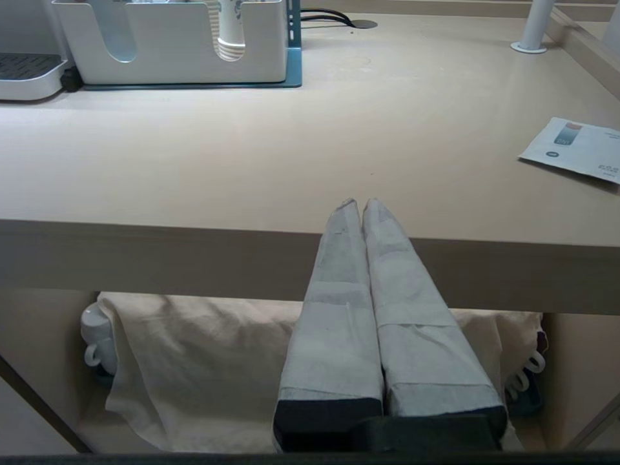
| depth to point (187, 87) | 58.1 centimetres |
| estimated depth of point (432, 114) | 51.6 centimetres |
| distant one of point (261, 387), point (35, 81) | Point (261, 387) |
| camera range to point (34, 126) | 50.0 centimetres |
| which farther point (15, 292) vs point (416, 203) | Point (15, 292) |
| point (432, 114) to point (15, 292) dist | 59.6 centimetres |
